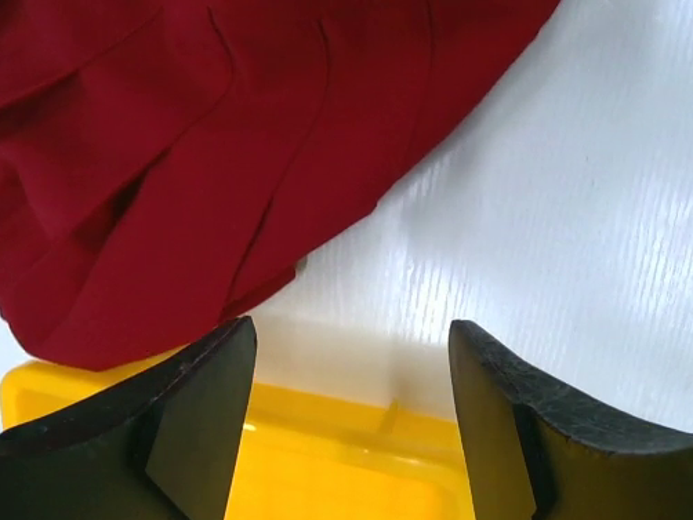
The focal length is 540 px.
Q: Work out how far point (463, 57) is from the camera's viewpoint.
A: Looks like 21.0 cm.
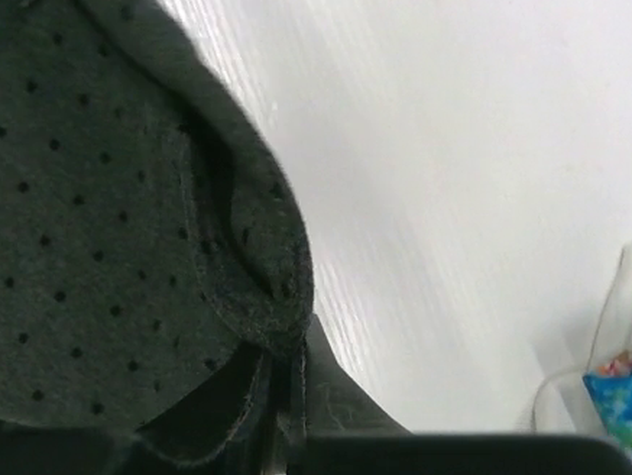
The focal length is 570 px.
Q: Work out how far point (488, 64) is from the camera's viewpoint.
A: Looks like 30.9 cm.
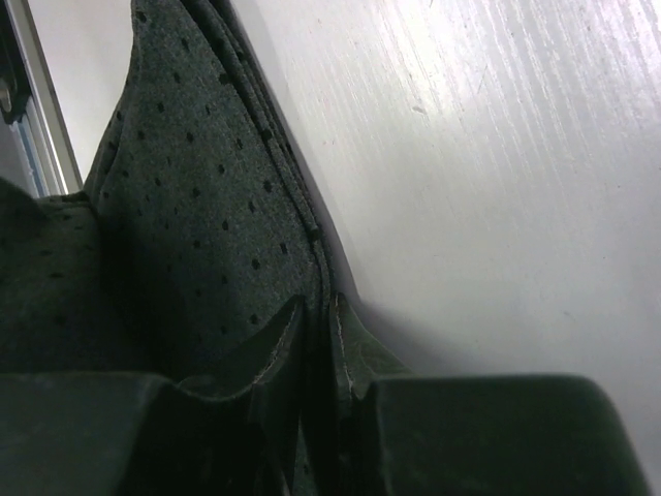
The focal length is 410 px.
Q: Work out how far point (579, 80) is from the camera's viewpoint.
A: Looks like 8.5 cm.
